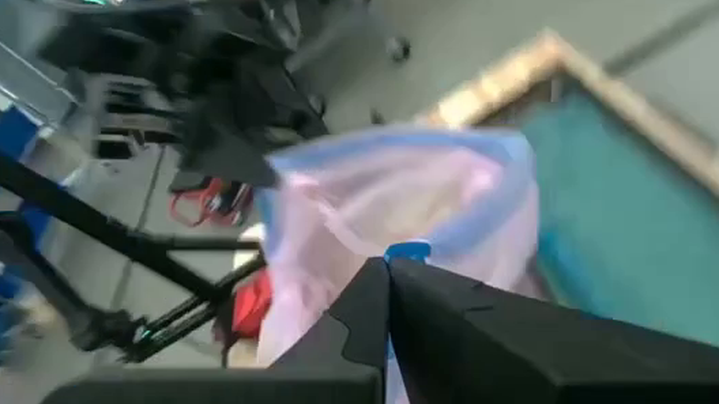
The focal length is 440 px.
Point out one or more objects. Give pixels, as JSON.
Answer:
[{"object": "blue rim band", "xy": [460, 230]}]

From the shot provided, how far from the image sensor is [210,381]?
0.036 m

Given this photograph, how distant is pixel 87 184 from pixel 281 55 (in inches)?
185.57

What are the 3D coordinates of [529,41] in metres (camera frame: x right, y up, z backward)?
(0.788, 0.750, -2.069)

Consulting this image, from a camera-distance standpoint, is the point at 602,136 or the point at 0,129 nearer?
the point at 602,136

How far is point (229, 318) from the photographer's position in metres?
0.764

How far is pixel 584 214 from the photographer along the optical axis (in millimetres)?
539

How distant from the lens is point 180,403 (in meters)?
0.036

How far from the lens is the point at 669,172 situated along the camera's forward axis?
0.519 meters

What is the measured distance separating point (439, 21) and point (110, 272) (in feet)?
9.676

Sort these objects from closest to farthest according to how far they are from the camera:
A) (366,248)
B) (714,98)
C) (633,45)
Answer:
(366,248)
(714,98)
(633,45)

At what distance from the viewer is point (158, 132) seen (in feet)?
0.990

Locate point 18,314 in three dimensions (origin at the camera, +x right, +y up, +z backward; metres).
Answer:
(-2.547, -0.844, -3.161)

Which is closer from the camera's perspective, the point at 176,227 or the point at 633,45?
the point at 633,45

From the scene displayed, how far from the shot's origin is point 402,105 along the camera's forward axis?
7.676 ft

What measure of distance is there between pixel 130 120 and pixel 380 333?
0.275m

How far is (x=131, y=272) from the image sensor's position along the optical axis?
307.9 cm

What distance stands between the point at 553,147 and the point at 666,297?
0.247 meters
